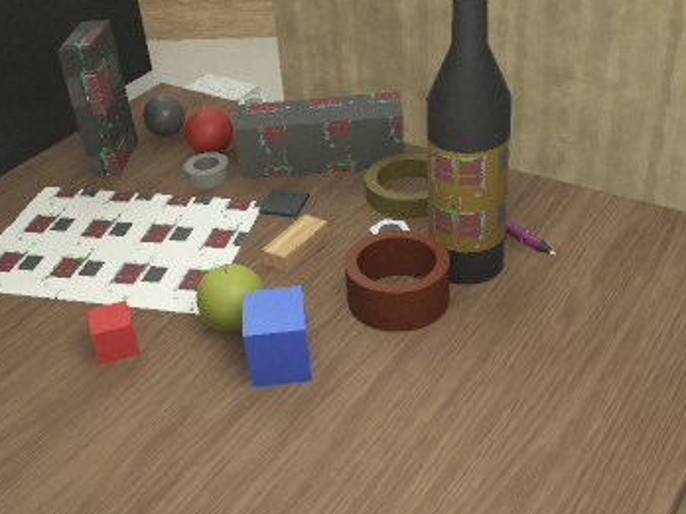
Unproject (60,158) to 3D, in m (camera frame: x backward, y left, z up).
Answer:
(-1.164, 0.380, 0.133)

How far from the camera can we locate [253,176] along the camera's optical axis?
1.083 metres

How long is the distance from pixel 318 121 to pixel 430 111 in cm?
27.0

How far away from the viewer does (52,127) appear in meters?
1.336

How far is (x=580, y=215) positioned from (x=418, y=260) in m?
0.205

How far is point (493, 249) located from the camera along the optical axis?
87.0 cm

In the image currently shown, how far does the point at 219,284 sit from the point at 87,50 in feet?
1.241

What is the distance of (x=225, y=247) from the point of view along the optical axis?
0.968m

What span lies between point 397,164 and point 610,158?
0.429m

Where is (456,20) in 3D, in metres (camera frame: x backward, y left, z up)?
(-0.755, -0.096, 0.201)

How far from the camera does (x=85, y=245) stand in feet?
3.251

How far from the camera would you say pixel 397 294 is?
80.9 centimetres

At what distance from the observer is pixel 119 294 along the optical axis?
0.912 metres

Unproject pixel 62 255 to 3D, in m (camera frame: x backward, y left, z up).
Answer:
(-0.978, 0.317, 0.002)

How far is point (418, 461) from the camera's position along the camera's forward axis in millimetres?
708

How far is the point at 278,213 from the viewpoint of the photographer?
101.0cm
